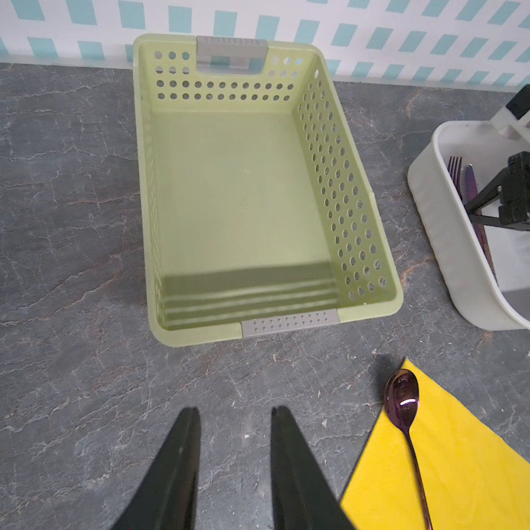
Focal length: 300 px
1. If a rail moved the gripper sideways until it reached the spoon @ [401, 398], would it carry the gripper left or right in the camera image?
right
2. If a curtain were drawn across the photo starting from the left edge, would the yellow paper napkin @ [470, 468] be hidden before the centre is?
no
